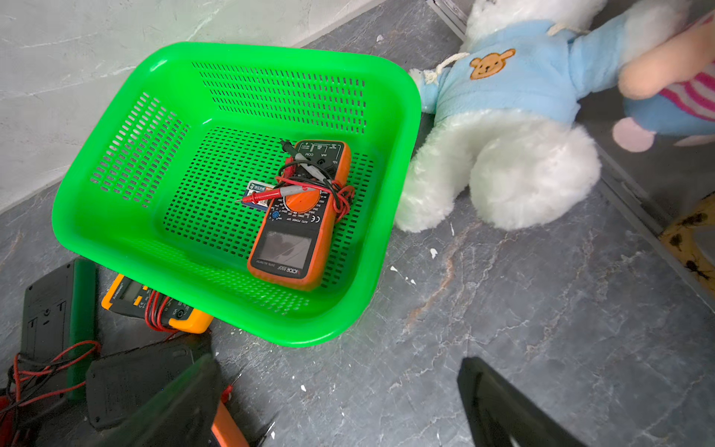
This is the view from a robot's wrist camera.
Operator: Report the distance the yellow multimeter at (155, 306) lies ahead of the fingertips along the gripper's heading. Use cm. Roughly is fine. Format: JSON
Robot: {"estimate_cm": 14}
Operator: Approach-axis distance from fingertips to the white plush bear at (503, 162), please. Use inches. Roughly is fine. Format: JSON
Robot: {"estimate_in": 4}
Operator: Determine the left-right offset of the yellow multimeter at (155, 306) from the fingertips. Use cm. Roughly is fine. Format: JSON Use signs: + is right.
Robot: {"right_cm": -20}
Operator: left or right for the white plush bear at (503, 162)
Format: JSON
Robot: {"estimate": "right"}
